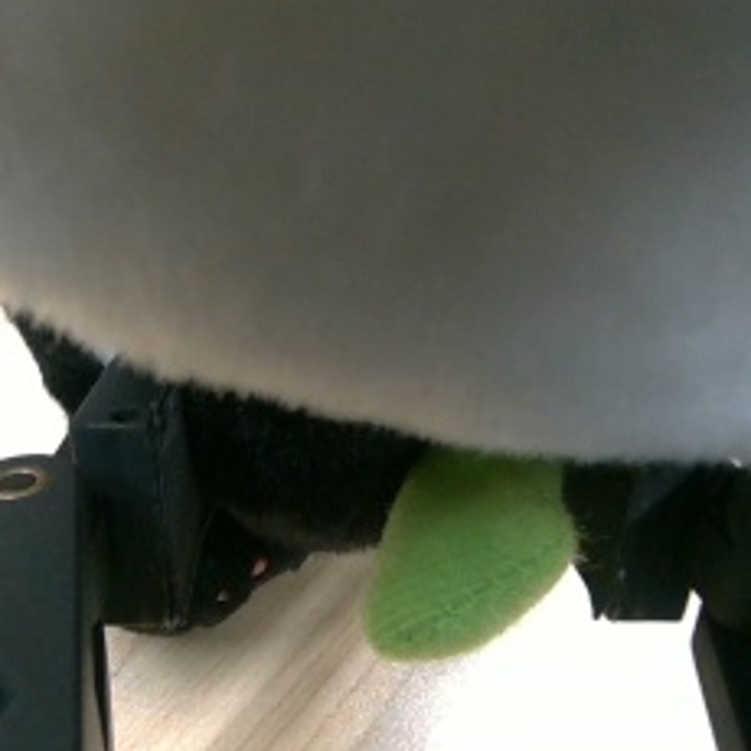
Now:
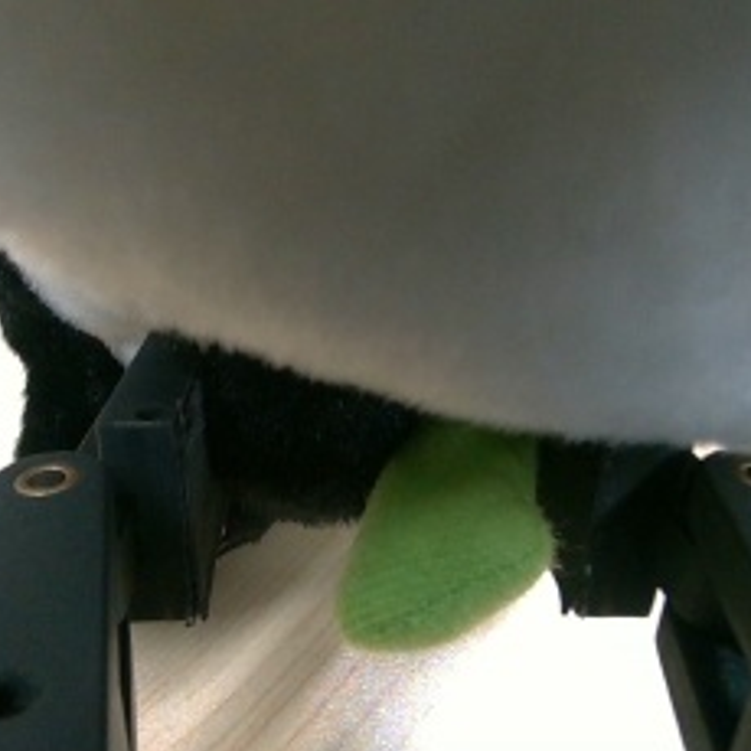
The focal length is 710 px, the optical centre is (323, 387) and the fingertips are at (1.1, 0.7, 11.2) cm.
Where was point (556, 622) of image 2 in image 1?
[586, 627]
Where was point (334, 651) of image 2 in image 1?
[333, 673]
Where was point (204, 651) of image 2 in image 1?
[208, 676]
